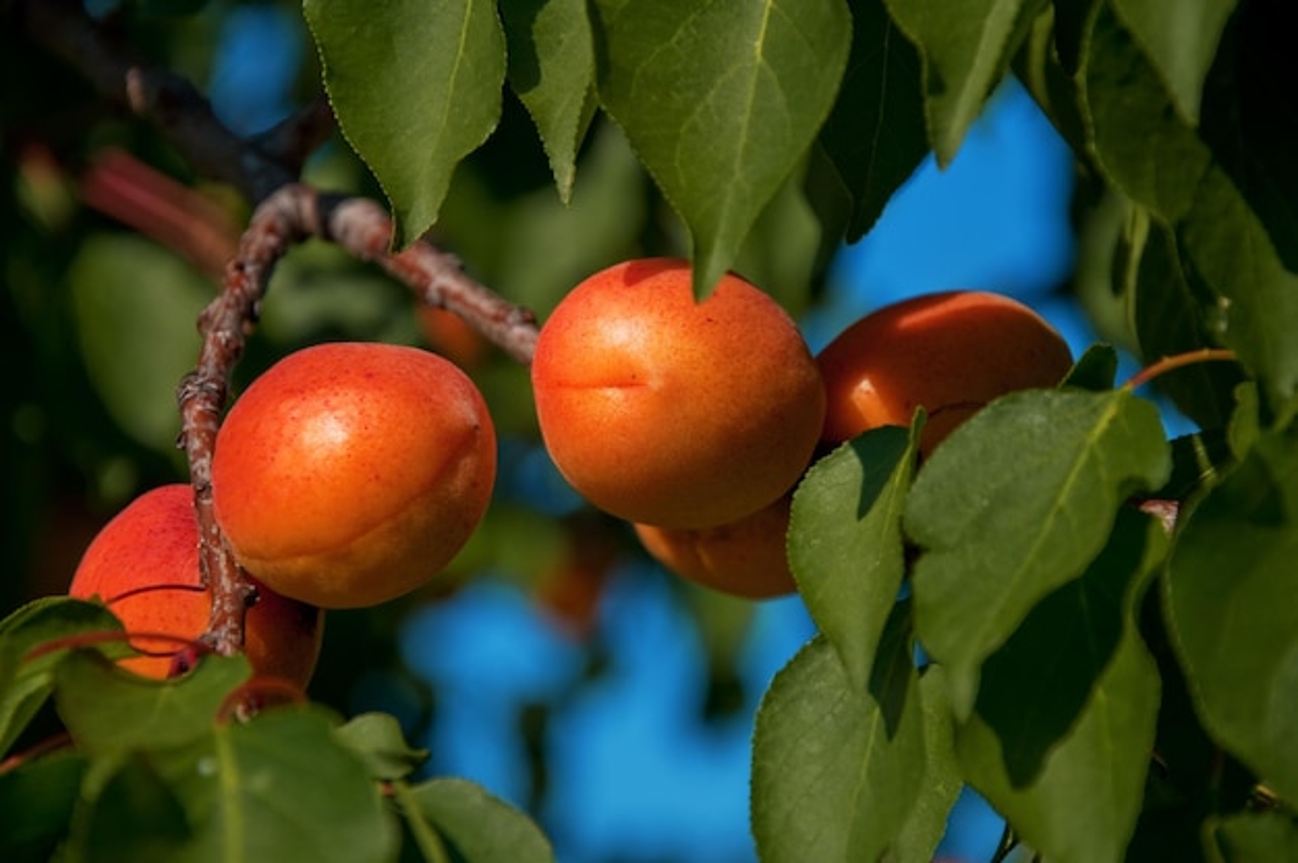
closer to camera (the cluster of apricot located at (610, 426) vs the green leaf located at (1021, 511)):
The green leaf
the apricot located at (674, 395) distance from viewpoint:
520 mm
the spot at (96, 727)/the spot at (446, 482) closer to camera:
The spot at (96, 727)
